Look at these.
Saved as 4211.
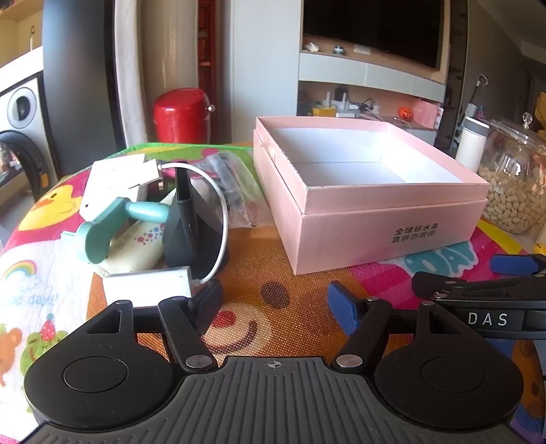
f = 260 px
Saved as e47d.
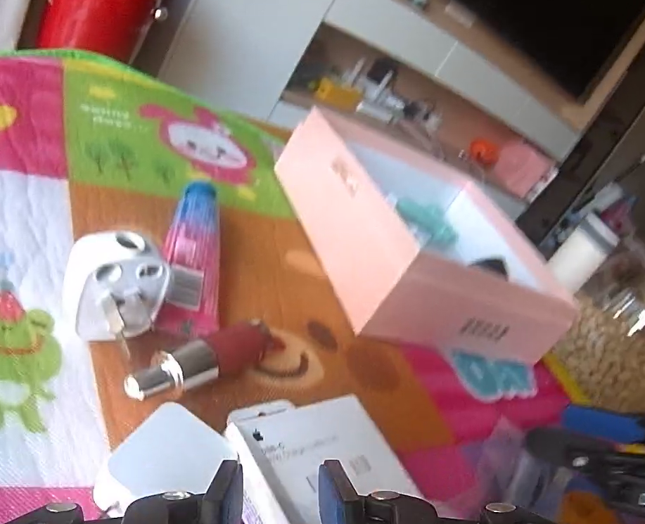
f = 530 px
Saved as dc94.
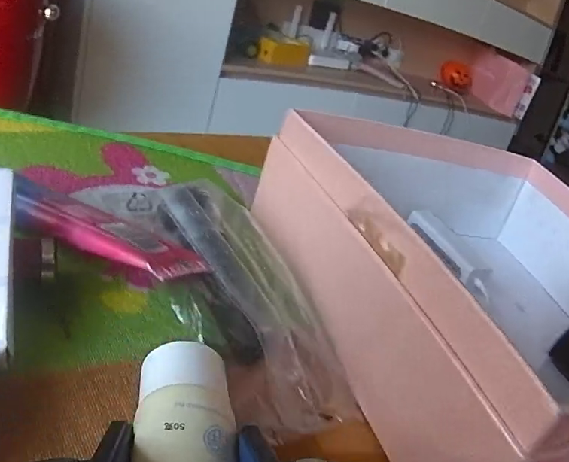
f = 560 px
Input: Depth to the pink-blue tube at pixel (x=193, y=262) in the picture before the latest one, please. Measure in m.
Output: The depth is 0.272 metres.
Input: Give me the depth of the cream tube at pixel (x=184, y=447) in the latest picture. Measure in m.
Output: Roughly 0.120 metres.
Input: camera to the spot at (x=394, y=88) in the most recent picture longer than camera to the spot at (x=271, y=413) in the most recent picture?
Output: yes
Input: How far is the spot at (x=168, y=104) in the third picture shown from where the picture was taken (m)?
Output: Depth: 1.682 metres.
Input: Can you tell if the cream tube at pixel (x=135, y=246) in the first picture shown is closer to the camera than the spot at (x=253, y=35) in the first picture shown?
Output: yes
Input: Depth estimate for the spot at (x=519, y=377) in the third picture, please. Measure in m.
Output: About 0.149 metres from the camera.
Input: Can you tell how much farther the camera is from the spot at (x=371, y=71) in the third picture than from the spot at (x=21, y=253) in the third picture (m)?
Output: 2.044 metres behind.
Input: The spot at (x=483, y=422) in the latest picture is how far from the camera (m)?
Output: I'd say 0.157 metres.
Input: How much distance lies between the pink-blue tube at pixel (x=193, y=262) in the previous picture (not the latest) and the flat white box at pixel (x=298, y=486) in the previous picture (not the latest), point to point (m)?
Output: About 0.140 metres.
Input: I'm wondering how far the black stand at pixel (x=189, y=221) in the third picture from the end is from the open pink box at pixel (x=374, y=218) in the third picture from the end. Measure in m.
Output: approx 0.118 metres
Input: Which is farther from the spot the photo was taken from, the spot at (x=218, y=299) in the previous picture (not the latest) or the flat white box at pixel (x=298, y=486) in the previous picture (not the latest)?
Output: It would be the spot at (x=218, y=299) in the previous picture (not the latest).
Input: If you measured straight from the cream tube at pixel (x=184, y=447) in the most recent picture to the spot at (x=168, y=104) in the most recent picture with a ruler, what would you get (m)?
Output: Best guess: 1.655 metres.
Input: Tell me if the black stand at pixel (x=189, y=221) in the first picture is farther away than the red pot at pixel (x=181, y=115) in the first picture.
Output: no
